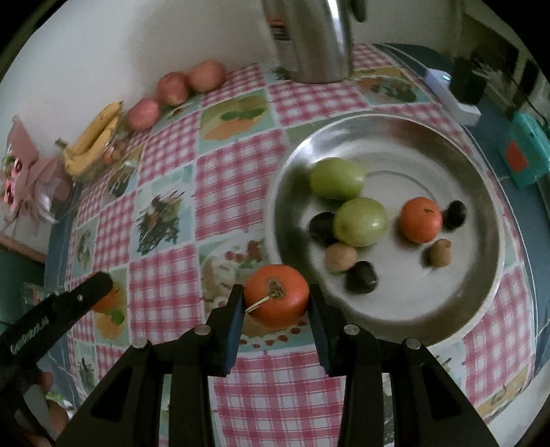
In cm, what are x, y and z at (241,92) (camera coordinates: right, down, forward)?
(-5.6, -24.2, 29.4)

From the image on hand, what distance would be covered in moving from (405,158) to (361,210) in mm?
108

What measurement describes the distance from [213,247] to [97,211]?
0.31 meters

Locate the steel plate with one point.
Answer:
(481, 275)

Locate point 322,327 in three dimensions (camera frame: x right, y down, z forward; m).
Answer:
(0.020, 0.039, 0.082)

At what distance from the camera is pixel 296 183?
19.2 cm

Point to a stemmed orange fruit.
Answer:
(276, 294)

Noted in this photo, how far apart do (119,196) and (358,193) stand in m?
0.37

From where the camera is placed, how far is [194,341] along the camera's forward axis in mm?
68

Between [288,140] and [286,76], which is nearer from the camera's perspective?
[288,140]

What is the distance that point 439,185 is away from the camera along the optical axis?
0.17 meters

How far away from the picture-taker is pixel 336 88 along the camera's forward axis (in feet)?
0.81

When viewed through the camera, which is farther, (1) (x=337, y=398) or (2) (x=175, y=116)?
(2) (x=175, y=116)

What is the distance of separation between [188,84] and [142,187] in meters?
0.23

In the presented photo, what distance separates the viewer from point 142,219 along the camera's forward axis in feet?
0.85

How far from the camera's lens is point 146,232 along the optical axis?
0.820ft

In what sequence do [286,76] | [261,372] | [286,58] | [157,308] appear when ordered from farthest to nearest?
[286,76] > [286,58] > [157,308] > [261,372]

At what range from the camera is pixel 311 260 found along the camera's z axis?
180 millimetres

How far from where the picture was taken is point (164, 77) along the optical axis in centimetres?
29.4
